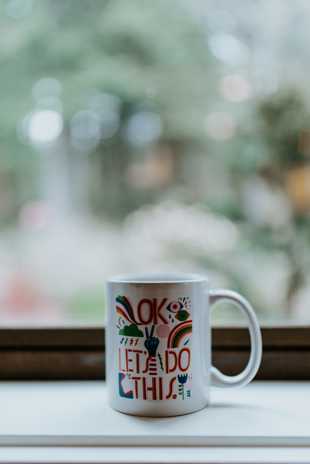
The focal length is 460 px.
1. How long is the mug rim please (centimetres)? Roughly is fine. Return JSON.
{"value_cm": 9}
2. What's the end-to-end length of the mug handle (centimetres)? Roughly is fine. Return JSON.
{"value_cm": 7}
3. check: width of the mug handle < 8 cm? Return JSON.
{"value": true}
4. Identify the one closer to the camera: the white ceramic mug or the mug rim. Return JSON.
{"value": "white ceramic mug"}
